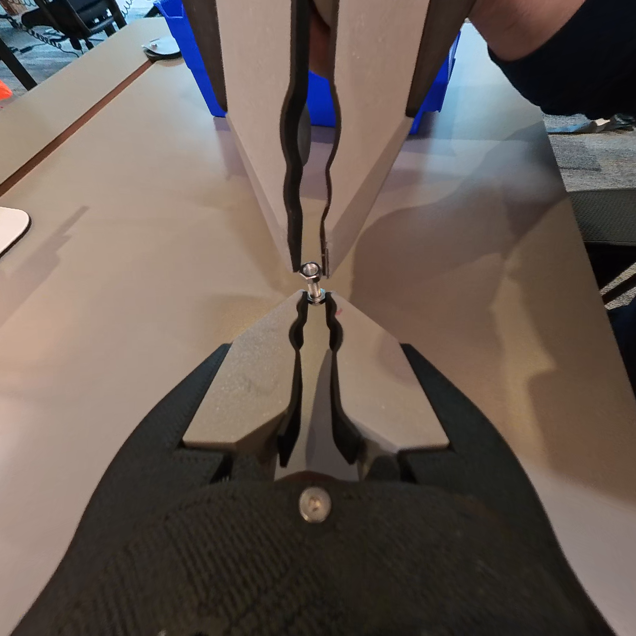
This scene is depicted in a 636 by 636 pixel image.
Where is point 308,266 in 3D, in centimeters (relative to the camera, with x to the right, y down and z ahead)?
(-0.5, -2.4, 12.7)

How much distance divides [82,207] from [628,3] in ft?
1.48

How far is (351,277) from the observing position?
0.21 meters

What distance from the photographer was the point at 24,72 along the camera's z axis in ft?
6.19

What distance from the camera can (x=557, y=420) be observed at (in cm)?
15.3

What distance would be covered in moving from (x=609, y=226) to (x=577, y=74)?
0.20 m

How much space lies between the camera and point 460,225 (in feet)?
0.76

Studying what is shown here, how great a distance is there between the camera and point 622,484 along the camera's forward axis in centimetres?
13.7

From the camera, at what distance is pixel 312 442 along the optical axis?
15.7 cm

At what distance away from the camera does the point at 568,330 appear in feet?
0.59

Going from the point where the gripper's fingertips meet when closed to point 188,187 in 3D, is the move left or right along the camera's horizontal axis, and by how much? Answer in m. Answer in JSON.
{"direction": "left", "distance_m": 0.138}

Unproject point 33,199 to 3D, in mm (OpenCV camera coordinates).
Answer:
(-315, -131, 295)

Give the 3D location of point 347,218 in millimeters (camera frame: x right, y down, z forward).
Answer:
(12, -39, 104)

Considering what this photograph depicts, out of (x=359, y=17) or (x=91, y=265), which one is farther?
(x=91, y=265)

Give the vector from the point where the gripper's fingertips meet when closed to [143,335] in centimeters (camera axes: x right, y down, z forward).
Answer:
(-13.1, 2.7, 4.9)

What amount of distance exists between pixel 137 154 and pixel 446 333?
397 millimetres

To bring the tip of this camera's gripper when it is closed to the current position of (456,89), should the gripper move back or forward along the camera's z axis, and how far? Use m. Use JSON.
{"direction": "forward", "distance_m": 0.192}

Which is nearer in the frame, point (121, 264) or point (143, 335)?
point (143, 335)

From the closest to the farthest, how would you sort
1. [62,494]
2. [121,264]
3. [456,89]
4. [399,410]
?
1. [399,410]
2. [62,494]
3. [121,264]
4. [456,89]

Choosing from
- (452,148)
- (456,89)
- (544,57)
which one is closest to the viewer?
(544,57)

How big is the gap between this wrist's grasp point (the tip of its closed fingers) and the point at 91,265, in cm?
22.3

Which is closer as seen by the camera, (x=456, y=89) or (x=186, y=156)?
(x=186, y=156)

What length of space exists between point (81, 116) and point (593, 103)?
0.60 meters

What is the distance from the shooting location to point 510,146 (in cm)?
27.9

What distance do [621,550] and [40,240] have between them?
47.2 cm

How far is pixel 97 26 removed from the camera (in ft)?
6.55

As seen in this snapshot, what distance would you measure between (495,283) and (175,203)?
30.4 centimetres
